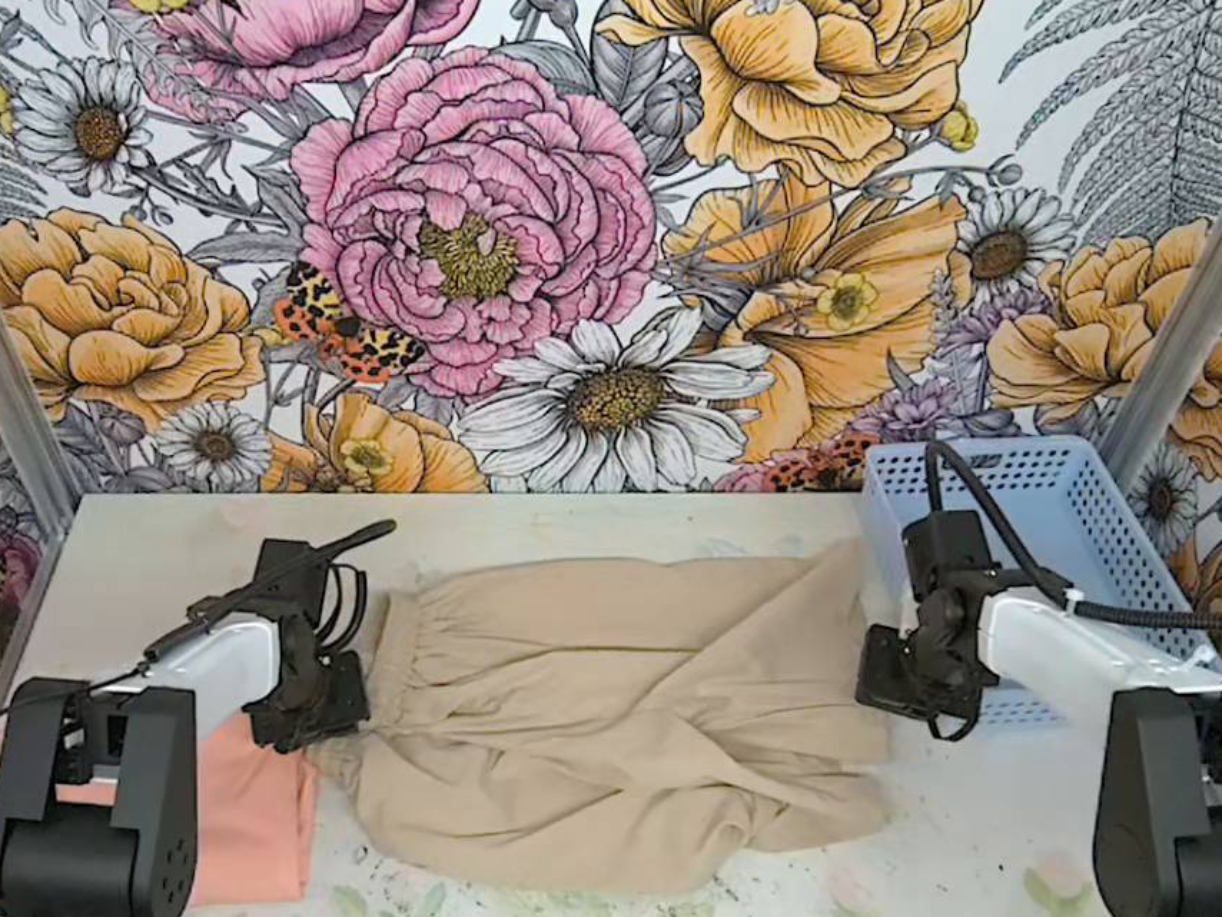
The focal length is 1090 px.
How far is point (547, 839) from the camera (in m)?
0.948
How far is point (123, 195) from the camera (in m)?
0.990
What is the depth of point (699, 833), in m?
0.935
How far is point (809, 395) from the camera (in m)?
1.173
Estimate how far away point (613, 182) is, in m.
0.988
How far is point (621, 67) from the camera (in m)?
0.908
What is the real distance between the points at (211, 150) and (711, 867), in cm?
76.7
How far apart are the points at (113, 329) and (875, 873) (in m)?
0.903
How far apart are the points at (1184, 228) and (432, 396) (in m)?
0.750
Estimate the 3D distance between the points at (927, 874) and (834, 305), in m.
0.553
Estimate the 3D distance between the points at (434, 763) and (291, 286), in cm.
48.6
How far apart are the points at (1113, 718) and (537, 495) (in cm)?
78.1
